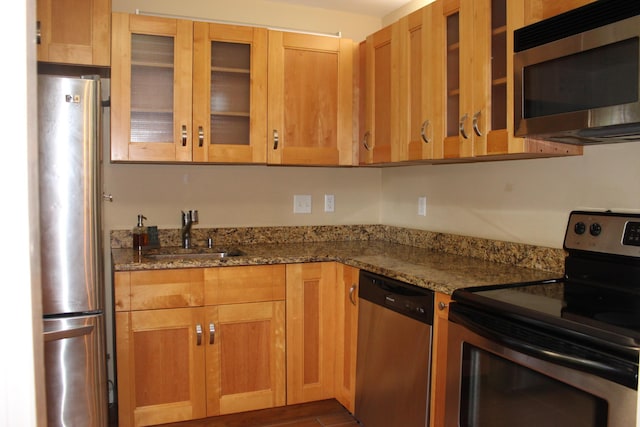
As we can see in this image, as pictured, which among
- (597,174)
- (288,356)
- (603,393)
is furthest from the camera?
(288,356)

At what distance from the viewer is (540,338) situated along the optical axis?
1395 mm

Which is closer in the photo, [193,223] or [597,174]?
[597,174]

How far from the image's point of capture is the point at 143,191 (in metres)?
2.86

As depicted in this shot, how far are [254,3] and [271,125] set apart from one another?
83 centimetres

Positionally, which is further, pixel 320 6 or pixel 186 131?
pixel 320 6

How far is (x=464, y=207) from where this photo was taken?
104 inches

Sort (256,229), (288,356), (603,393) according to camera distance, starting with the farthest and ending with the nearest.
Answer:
(256,229)
(288,356)
(603,393)

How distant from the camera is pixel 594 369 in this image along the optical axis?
48.8 inches

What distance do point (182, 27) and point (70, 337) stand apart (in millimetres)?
1569

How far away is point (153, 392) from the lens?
2375 millimetres

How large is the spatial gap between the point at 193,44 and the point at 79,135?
85cm

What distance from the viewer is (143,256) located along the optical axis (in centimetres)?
260

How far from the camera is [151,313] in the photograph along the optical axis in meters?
2.34

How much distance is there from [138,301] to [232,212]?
2.88 ft

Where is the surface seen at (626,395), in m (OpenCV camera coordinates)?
(0.71, 0.42, 1.17)

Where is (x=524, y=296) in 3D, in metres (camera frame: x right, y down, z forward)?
(0.66, 0.27, 1.64)

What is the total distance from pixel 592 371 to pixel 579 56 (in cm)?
94

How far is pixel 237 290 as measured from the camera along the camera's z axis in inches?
97.5

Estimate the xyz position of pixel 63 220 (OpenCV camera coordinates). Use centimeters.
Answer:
(-102, 3, 204)

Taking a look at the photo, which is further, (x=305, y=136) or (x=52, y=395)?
(x=305, y=136)

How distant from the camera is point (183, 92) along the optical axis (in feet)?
8.53

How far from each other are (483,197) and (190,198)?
1.62 metres
